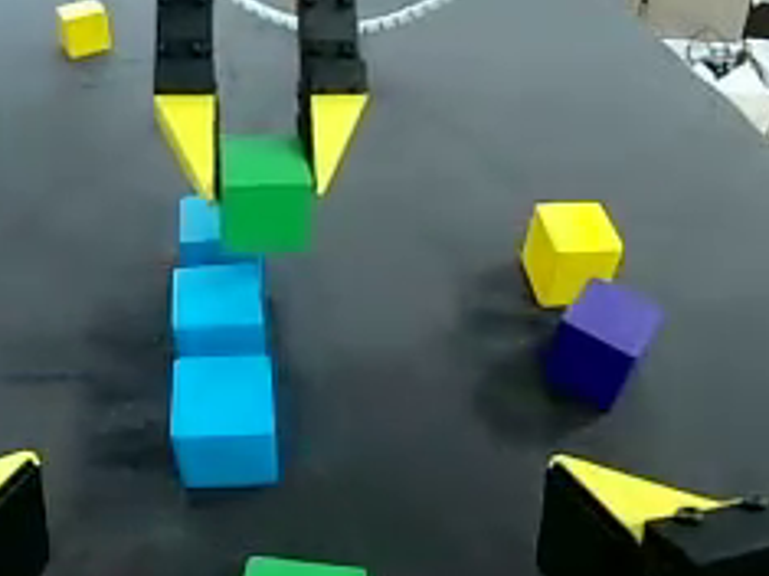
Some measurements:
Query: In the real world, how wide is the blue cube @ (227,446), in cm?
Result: 3.0 cm.
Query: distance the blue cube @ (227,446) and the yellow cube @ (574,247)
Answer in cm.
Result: 15.2 cm.
